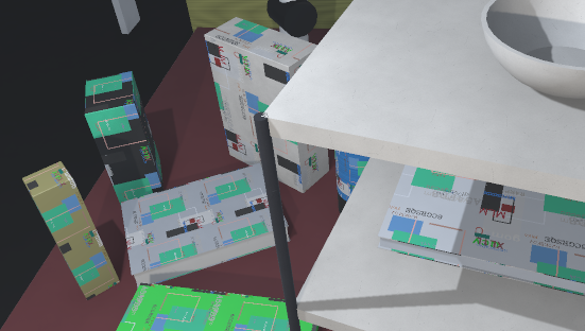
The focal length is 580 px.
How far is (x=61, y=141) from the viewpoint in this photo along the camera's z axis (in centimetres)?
225.5

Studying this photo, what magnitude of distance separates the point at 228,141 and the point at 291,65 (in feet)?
0.79

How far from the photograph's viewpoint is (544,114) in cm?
32.1

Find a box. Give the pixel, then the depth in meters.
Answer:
[252,88], 0.797 meters

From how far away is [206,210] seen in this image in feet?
2.65

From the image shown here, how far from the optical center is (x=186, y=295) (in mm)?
697

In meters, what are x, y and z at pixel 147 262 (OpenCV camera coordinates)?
(-0.184, 0.123, 0.748)

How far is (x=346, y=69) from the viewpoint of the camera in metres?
0.38

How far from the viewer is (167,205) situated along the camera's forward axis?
825 mm

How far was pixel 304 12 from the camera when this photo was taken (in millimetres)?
1024

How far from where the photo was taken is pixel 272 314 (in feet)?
2.18

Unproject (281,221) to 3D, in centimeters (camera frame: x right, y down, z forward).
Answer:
(-0.7, 3.8, 39.8)
